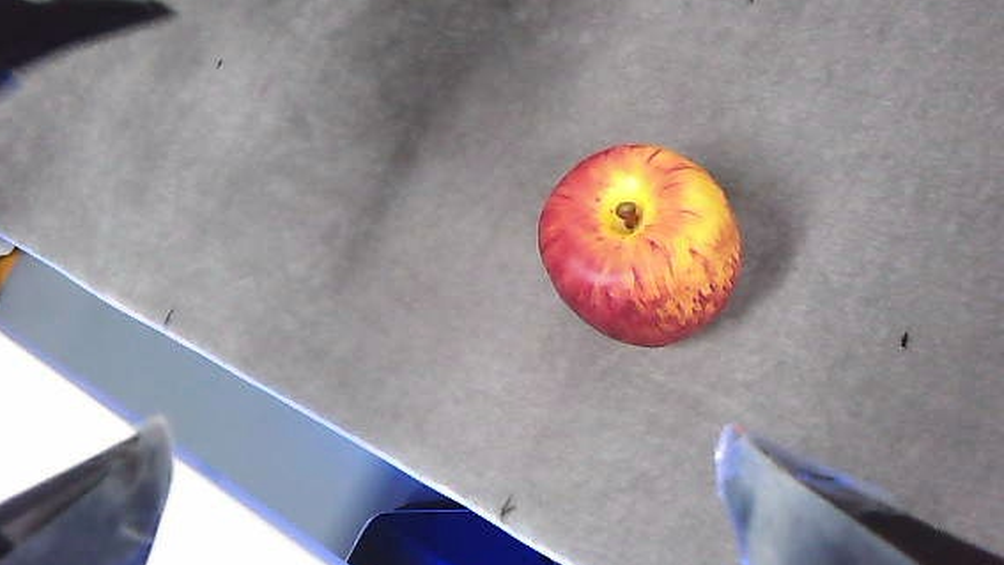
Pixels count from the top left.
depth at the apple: 27.2cm
